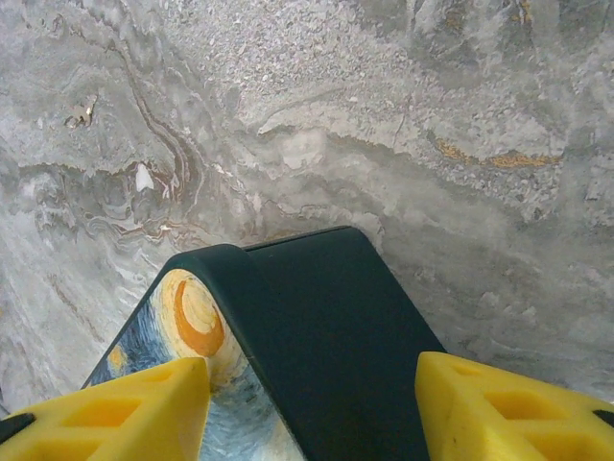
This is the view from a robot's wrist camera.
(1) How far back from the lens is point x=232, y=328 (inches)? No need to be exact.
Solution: 4 inches
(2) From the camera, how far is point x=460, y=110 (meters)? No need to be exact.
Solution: 0.12 meters
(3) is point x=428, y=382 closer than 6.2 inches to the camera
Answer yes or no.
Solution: yes
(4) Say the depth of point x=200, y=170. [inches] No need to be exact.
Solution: 8 inches
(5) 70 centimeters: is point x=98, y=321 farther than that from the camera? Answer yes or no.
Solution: no
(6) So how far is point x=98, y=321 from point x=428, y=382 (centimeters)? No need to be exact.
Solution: 31 centimeters
